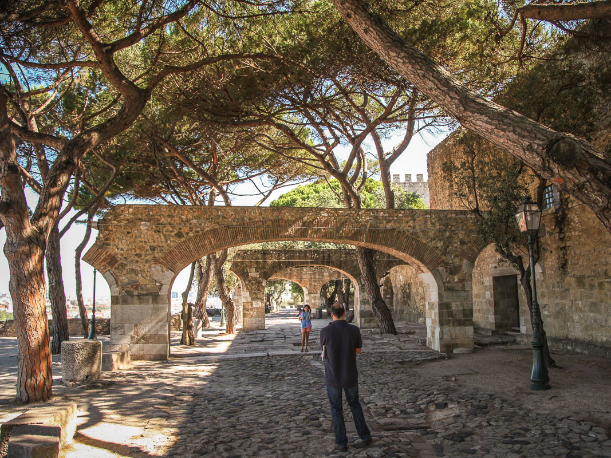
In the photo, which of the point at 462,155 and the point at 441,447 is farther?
the point at 462,155

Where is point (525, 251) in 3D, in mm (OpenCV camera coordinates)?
(4271, 440, 8921)

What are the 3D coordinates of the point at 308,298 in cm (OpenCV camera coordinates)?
(15, 353, 2365)

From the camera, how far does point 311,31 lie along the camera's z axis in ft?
31.9

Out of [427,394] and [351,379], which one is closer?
[351,379]

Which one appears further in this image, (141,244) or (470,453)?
(141,244)

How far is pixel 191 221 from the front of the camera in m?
10.1

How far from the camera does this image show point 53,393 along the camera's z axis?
6487mm

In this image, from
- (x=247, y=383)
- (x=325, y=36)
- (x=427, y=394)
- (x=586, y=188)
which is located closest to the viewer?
(x=586, y=188)

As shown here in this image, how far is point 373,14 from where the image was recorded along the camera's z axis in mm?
5871

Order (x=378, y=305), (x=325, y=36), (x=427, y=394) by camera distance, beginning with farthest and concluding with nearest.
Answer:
(x=378, y=305), (x=325, y=36), (x=427, y=394)

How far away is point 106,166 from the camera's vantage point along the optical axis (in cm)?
1377

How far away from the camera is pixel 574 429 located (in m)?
4.51

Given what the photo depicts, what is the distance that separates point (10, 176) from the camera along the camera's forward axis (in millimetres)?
5892

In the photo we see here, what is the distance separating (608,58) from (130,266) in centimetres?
1027

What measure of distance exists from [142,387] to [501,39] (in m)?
8.50

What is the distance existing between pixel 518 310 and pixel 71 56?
13684 mm

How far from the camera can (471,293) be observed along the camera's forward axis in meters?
10.4

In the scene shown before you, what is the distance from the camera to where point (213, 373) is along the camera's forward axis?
876 centimetres

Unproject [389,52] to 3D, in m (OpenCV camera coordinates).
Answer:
(1.04, -2.18, 5.74)

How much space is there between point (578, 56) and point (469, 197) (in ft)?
16.9

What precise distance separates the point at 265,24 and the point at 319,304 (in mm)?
19370

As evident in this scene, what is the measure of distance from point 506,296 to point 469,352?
15.0 feet
